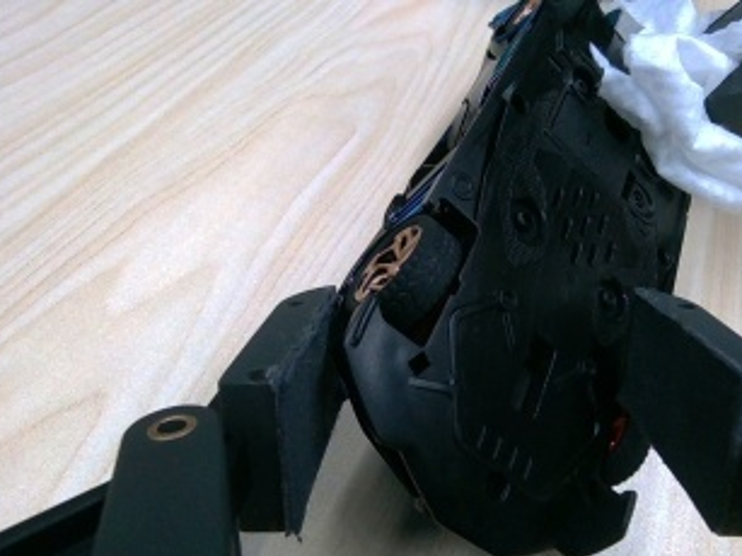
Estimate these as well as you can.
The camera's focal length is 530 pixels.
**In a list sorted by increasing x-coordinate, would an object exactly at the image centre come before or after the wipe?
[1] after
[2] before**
2

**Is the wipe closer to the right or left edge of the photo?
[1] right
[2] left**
1

